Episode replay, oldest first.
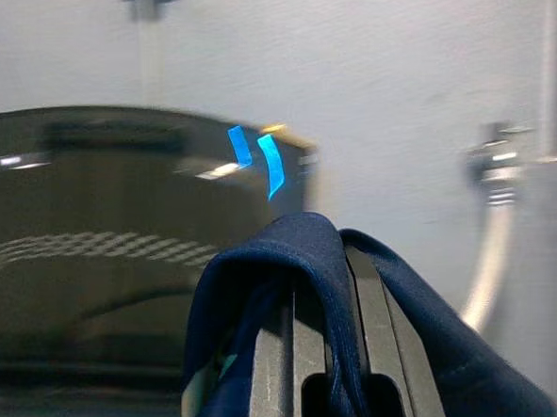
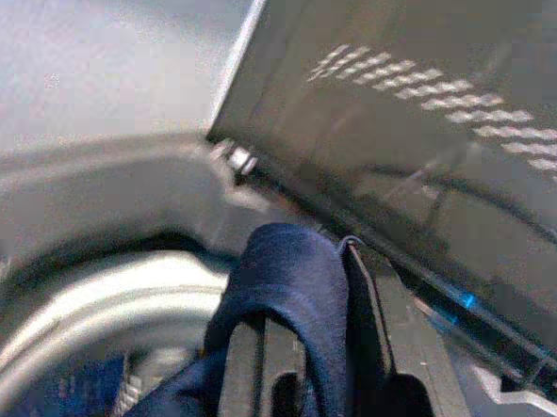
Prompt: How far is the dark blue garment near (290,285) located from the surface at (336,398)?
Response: 2.3 cm

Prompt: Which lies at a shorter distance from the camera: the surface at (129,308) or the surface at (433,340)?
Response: the surface at (433,340)

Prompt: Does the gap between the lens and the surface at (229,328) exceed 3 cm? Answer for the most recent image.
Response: yes

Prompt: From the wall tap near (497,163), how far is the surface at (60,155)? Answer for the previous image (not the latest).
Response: 55.7 cm

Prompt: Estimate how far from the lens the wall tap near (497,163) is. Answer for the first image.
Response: 51.6 cm

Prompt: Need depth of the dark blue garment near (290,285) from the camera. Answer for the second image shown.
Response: 7.5 cm

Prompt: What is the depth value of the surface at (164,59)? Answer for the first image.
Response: 56.7 cm

